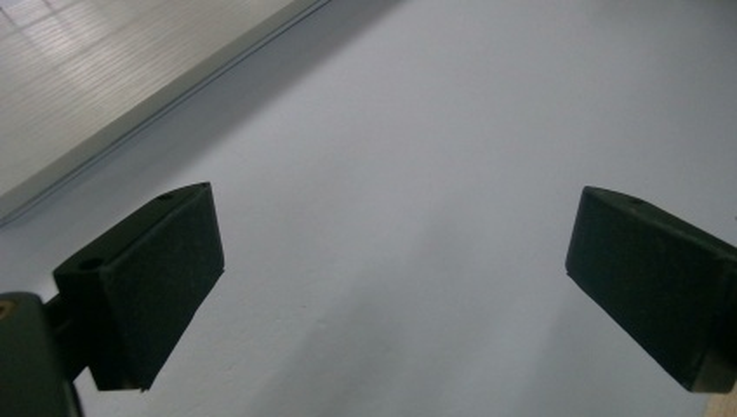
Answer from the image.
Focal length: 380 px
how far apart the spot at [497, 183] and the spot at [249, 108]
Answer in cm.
14.0
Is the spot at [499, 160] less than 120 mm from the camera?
No
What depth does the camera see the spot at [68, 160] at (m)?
0.180
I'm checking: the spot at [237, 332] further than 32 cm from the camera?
No
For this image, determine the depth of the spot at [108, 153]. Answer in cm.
19.4
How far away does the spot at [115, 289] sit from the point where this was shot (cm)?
6.2
